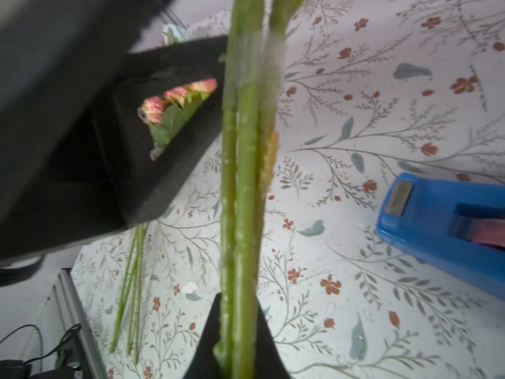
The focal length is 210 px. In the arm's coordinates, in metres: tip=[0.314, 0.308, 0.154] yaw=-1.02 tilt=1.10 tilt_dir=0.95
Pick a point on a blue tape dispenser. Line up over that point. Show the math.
Blue tape dispenser: at (469, 226)
Going straight down, the gripper lands at: (329, 308)
Error right in the picture ~ 0.101 m
Error up in the picture ~ 0.040 m
Picture right, in the arm's axes = (cos(yaw), sin(yaw)) = (cos(-1.02), sin(-1.02)) = (0.523, -0.852)
Picture up, in the arm's axes = (-sin(yaw), cos(yaw)) = (0.852, 0.523)
Move = error right * picture right + error up * picture up = 0.101 * (0.523, -0.852) + 0.040 * (0.852, 0.523) = (0.087, -0.065) m
New position = tip + move = (0.314, 0.308) + (0.087, -0.065) = (0.401, 0.243) m
Distance to move = sqrt(0.087**2 + (-0.065)**2) = 0.109 m
Lined up already (within 0.02 m)? 0.109 >= 0.02, so no
